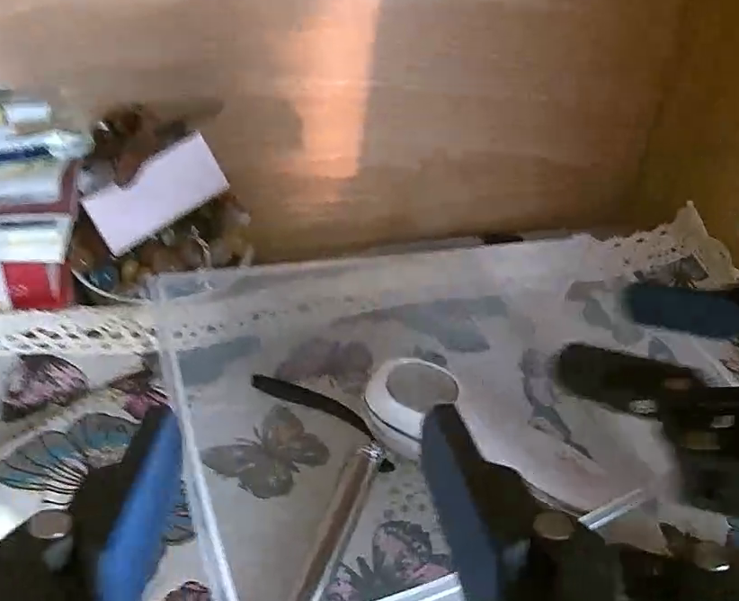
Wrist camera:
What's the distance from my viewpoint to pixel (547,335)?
35.7 cm

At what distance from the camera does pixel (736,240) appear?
40.9 cm

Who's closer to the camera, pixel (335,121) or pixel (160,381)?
Pixel (160,381)

